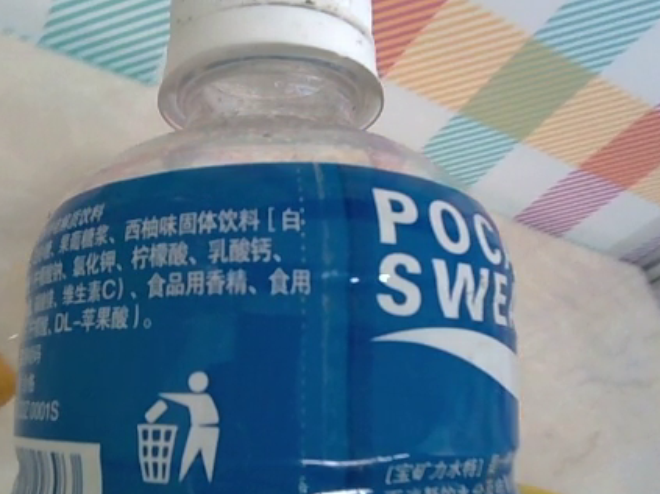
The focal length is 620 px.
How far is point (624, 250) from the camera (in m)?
0.781
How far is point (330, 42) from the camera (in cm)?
8.1
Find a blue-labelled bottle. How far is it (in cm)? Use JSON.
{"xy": [266, 415], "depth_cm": 5.9}
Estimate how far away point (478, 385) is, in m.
0.069
